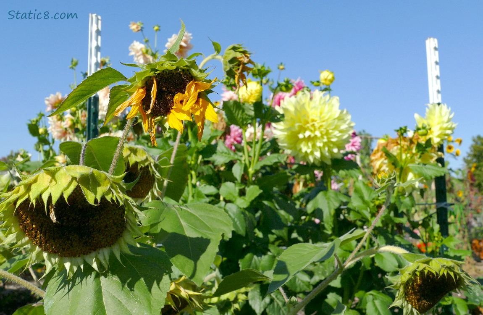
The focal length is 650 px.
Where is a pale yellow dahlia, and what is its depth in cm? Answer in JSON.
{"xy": [313, 127], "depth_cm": 184.9}
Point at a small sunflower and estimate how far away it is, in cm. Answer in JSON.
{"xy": [170, 95], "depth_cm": 105.5}
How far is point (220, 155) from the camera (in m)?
1.826
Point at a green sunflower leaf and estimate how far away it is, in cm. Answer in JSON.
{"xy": [189, 234], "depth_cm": 119.7}
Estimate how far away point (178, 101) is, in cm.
104.8
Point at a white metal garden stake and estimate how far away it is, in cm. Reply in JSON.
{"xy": [440, 148], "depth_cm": 210.1}
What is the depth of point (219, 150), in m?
1.847
